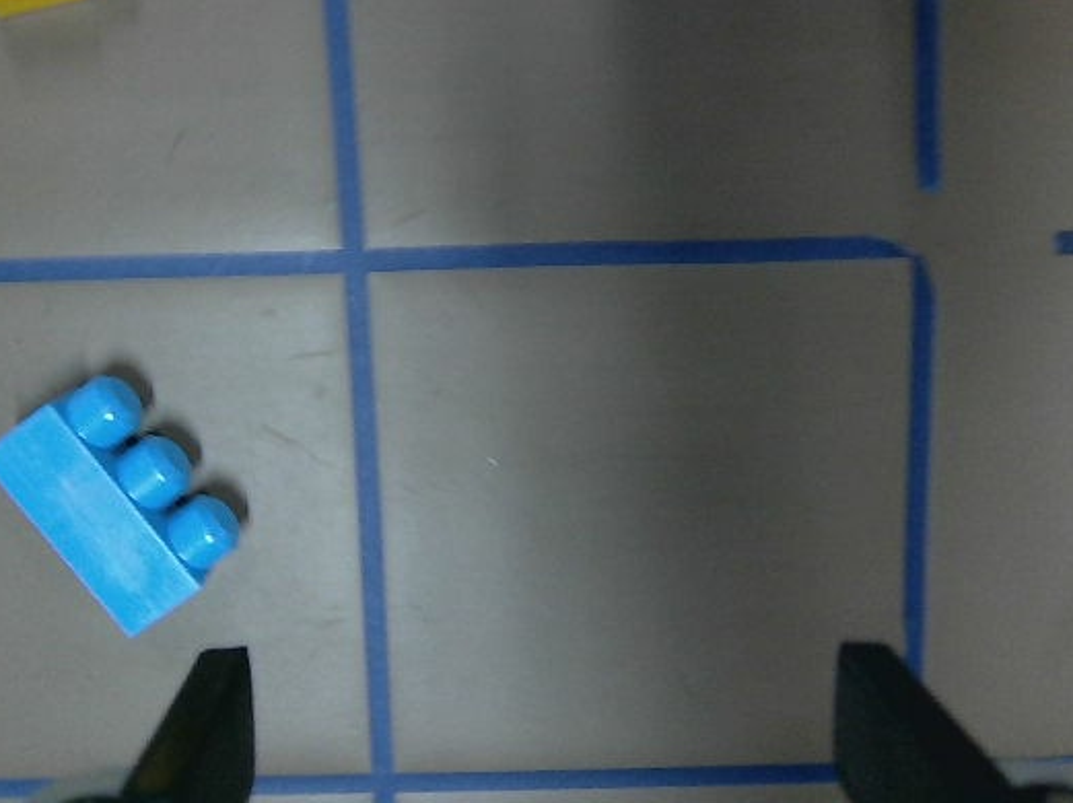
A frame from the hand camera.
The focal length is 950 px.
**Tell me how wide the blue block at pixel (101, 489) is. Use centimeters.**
6.2 centimeters

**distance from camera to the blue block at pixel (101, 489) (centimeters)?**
37.0 centimeters

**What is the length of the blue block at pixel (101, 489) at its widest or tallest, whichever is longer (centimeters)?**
9.4 centimeters

